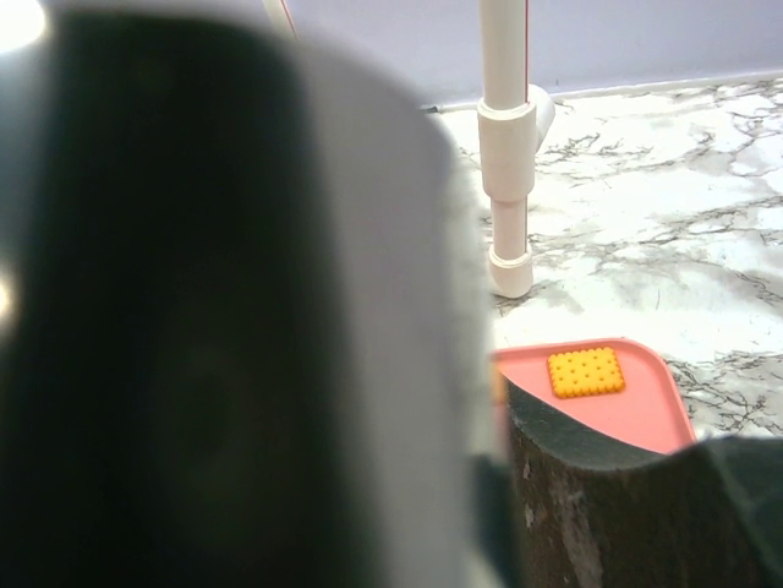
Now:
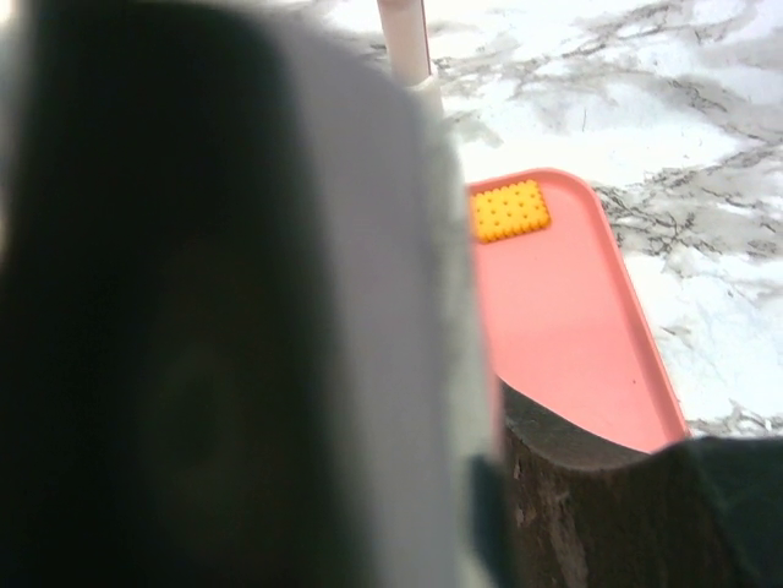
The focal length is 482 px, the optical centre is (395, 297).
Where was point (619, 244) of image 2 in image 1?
[690, 415]
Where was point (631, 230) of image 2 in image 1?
[703, 404]
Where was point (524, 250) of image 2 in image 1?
[599, 409]
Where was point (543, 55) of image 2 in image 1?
[622, 241]
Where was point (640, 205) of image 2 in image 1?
[711, 381]
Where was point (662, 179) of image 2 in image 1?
[732, 360]
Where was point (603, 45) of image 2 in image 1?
[676, 238]
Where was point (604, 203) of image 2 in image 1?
[676, 376]
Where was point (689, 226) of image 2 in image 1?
[760, 407]
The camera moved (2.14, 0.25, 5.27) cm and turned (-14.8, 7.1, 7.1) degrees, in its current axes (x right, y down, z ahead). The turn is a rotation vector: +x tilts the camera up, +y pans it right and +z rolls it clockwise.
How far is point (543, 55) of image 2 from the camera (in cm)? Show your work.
Match in image 1: (622, 241)
Lens distortion: small
Corrected for the turn = (622, 241) rotated by (14.8, -7.1, -7.1) degrees = (549, 89)
Disparity in y = 89 - 55 = 34 px
Pixels from centre = 89 - 297 = -208 px
Depth = (focal length * move down - pixels from centre * move ahead) / disparity = (482 * 0.25 - (-208) * 5.27) / 34 = (120.5 - (-1096.16)) / 34 = 1216.66 / 34 = 35.8 cm
